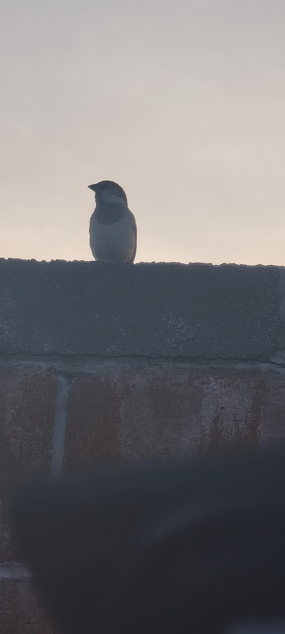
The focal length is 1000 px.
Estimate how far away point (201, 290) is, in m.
0.815
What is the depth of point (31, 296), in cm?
82.2
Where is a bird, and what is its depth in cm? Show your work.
Pixel: (112, 225)
Opposite edges: (106, 180), (117, 262)
Apparent size = sqrt((117 - 106)^2 + (262 - 180)^2) = 83 px
Real size ≈ 10.0 cm
Depth = focal length * real size / apparent size = 1000 * 10.0 / 83 = 120.5 cm
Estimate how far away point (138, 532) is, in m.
0.555
